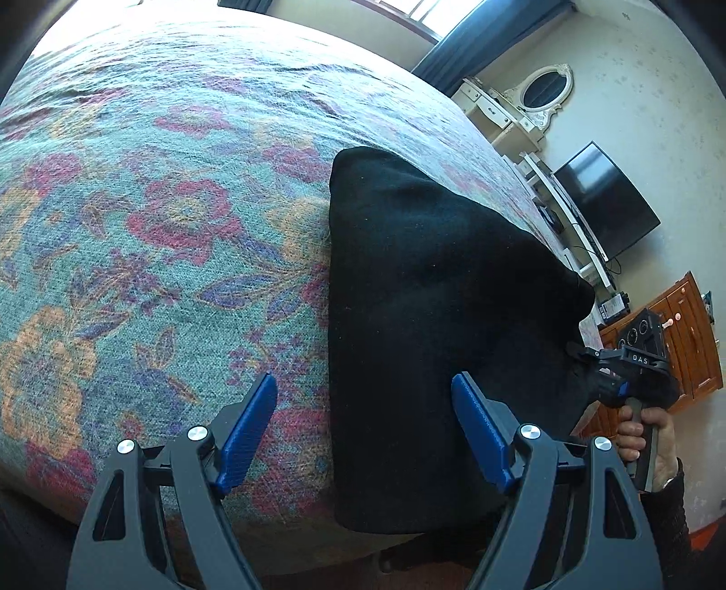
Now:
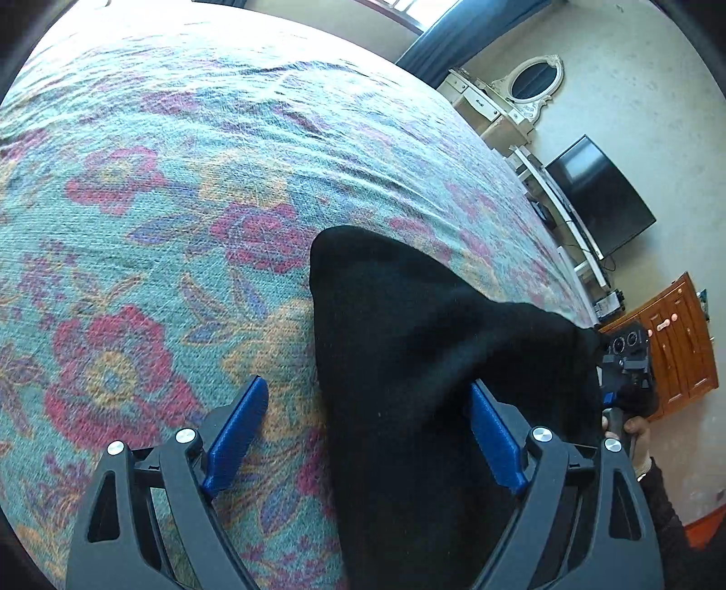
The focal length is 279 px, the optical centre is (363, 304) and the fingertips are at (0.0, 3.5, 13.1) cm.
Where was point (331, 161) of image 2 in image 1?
[345, 132]
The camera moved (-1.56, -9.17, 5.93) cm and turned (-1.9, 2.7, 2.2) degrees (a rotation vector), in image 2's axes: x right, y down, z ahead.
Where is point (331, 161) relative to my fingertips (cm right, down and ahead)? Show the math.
Match in image 1: (345, 132)
Lens distortion: too large to triangulate
Estimated depth ≈ 23.9 cm
Right of the camera ≈ -3.0 cm
Down from the camera ≈ -13.6 cm
Offset = (right, down, depth) − fingertips = (-3.0, -13.6, 23.9) − (0.0, 3.5, 13.1) = (-3.0, -17.1, 10.8) cm
Between the fingers? no
